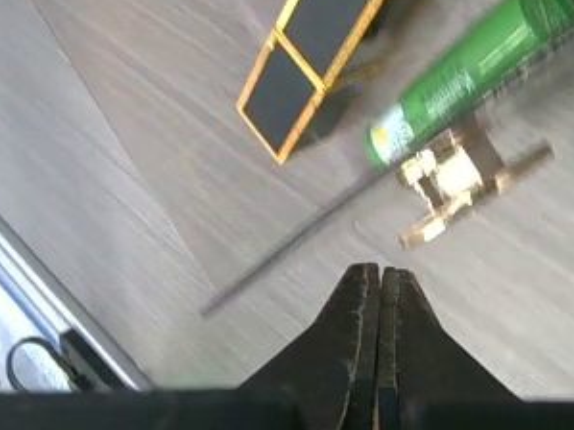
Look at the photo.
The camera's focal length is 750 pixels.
Query: Give the depth of the green tube at (x=473, y=75) relative to the camera. Reply in plain English.
Result: Measured from the camera, the green tube at (x=473, y=75) is 16.5 centimetres away.
Query: Kindly provide the distance between the lipsticks at (x=306, y=45) and the green tube at (x=473, y=75). Reply in plain English.
Result: From the lipsticks at (x=306, y=45) to the green tube at (x=473, y=75) it is 5.1 centimetres.
Query: Do you think the point at (x=79, y=41) or the lipsticks at (x=306, y=45) is closer to the camera? Reply in plain English.
Result: Between the point at (x=79, y=41) and the lipsticks at (x=306, y=45), the one more in the foreground is the lipsticks at (x=306, y=45).
Query: When you look at this picture and think about how far things are from the camera, which would you say is nearer, the point at (x=29, y=244) or the point at (x=367, y=363)? Reply in plain English.
Result: Of the point at (x=367, y=363) and the point at (x=29, y=244), the one nearer the lens is the point at (x=367, y=363).
Query: which one closer to camera, the point at (x=98, y=258) or the point at (x=300, y=154)? Reply in plain English.
Result: In the comparison between the point at (x=98, y=258) and the point at (x=300, y=154), the closer to the camera is the point at (x=300, y=154).
Query: Which of the two, the point at (x=162, y=238) or the point at (x=340, y=37), is further from the camera? Reply in plain English.
Result: Of the point at (x=162, y=238) and the point at (x=340, y=37), the one farther from the camera is the point at (x=162, y=238).
Query: How far from the point at (x=300, y=154) is the point at (x=162, y=238)? Reply in plain English.
Result: The point at (x=162, y=238) and the point at (x=300, y=154) sit about 14.3 centimetres from each other.
Query: Find the distance between the point at (x=367, y=363) and the point at (x=29, y=244). Reply in plain English.
Result: In the real scene, the point at (x=367, y=363) and the point at (x=29, y=244) are separated by 51.8 centimetres, point to point.
